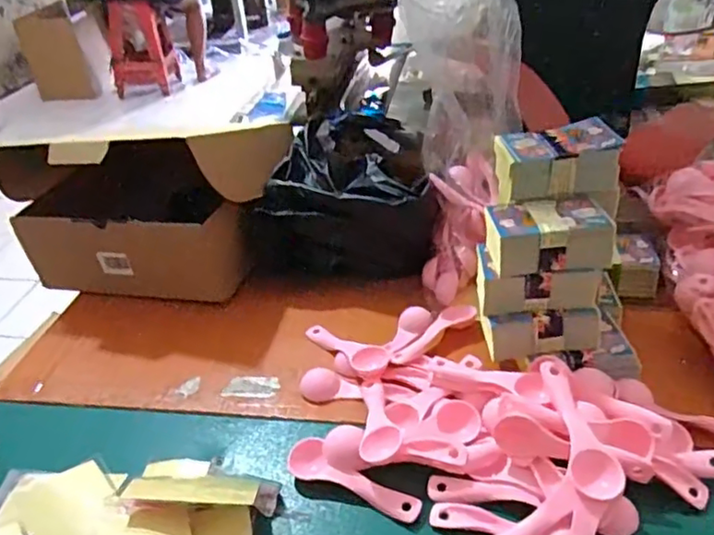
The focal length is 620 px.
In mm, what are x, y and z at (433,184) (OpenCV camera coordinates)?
(83, -90, 668)

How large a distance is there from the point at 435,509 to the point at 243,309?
0.325m

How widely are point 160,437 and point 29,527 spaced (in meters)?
0.117

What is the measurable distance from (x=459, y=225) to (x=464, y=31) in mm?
425

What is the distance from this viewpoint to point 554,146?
0.528m

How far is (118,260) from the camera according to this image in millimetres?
698

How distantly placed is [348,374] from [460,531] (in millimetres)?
181

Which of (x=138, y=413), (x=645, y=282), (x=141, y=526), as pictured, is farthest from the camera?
(x=645, y=282)

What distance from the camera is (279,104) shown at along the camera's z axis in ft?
2.926

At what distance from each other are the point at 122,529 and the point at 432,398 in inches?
10.35

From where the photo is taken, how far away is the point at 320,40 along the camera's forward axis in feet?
2.696

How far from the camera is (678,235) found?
2.124ft

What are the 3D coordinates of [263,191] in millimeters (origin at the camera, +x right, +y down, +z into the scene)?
(-105, -86, 693)

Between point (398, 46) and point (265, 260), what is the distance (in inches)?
17.51

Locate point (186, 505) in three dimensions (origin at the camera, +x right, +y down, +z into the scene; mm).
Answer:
(-124, 174, 448)

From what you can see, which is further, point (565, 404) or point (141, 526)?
point (565, 404)

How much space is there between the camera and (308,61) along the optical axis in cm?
82.7

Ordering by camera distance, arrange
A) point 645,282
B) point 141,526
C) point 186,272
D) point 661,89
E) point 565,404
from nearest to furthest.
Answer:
point 141,526
point 565,404
point 645,282
point 186,272
point 661,89

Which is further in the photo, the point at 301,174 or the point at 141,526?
the point at 301,174

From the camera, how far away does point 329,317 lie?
66.6 cm

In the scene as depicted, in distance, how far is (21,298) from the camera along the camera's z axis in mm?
2192

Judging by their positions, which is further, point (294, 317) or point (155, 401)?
point (294, 317)

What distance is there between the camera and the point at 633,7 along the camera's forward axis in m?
0.842
